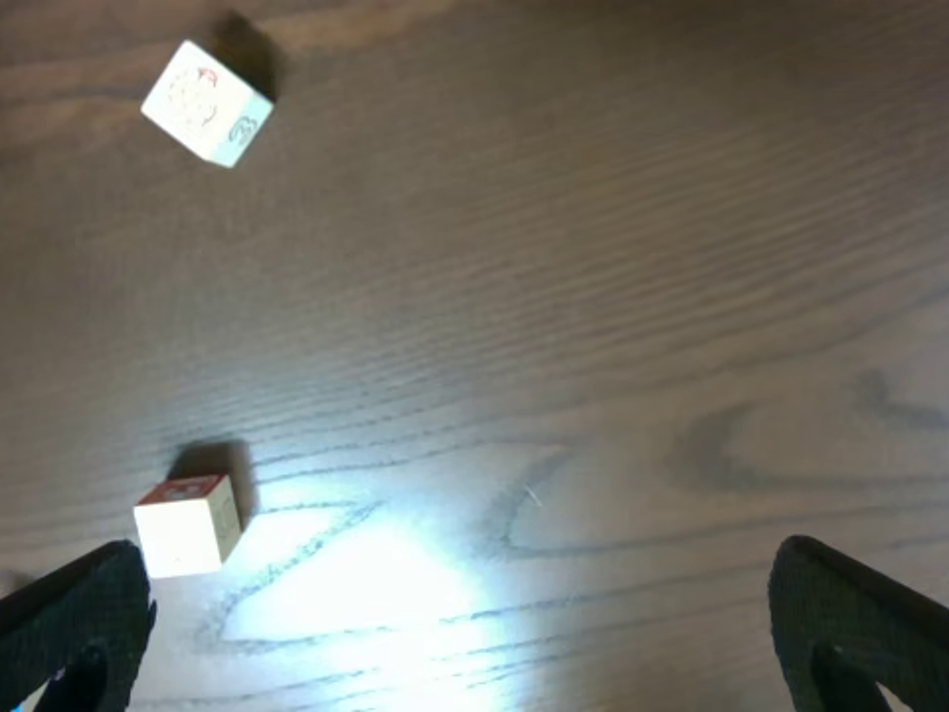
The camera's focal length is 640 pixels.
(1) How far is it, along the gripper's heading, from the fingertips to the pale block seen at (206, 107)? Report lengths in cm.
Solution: 16.8 cm
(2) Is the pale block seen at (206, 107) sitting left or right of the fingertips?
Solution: Left
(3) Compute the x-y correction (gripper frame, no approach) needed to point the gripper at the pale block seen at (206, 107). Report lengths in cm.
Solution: 8.7 cm left, then 5.6 cm up
